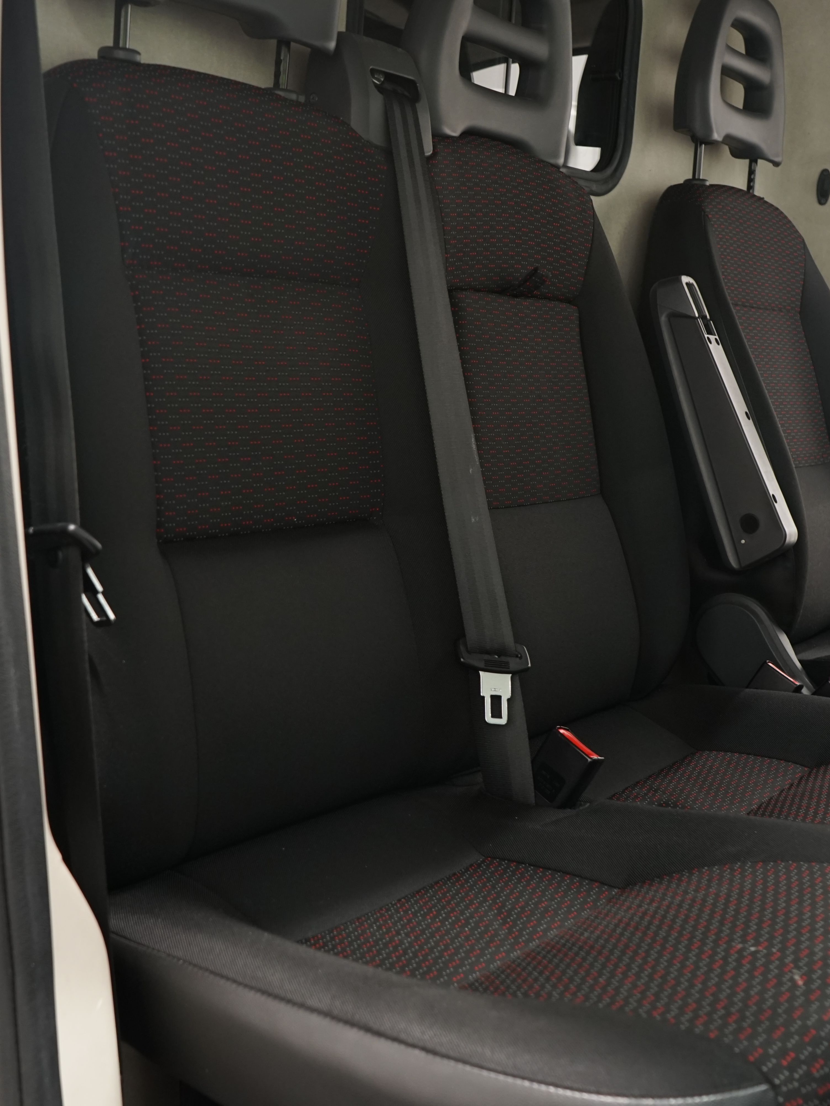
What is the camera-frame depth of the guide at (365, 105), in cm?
131.0
